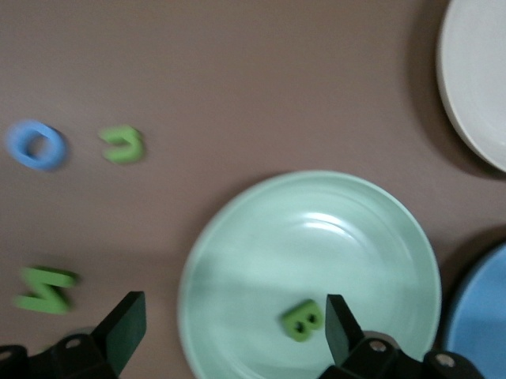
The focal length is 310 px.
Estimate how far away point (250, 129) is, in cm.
23.7
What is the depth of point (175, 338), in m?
0.234
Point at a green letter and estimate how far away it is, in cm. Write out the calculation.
Pixel: (302, 319)
Opposite edges: (285, 332), (320, 310)
Apparent size = sqrt((320 - 285)**2 + (332 - 310)**2) = 41 px
Real size ~ 3.2 cm
Distance = focal length * real size / apparent size = 310 * 3.2 / 41 = 24.2 cm
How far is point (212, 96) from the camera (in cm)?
23.2
